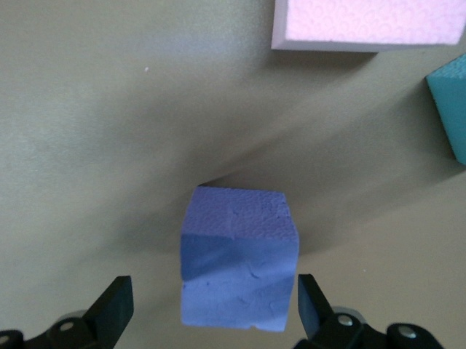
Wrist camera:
Q: In the camera image, with column numbers increasing leftward, does the light blue block near (447, 81) have a smaller or larger column number than the gripper?
(A) larger (B) smaller
A: B
Q: Scanning the photo from the right edge inward, does the purple block near (240, 241) show up later than the light blue block near (447, 81)?
(A) no (B) yes
A: B
